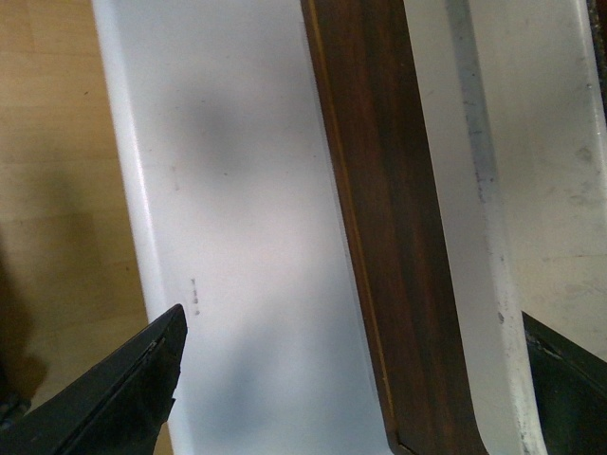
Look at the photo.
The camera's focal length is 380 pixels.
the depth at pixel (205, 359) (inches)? 8.4 inches
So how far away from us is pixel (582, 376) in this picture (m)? 0.073 meters
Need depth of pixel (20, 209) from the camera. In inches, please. 32.4 inches
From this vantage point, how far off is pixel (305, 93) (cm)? 25.4 centimeters
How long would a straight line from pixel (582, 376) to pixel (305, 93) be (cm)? 22.5 centimeters
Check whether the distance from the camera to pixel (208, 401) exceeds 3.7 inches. yep
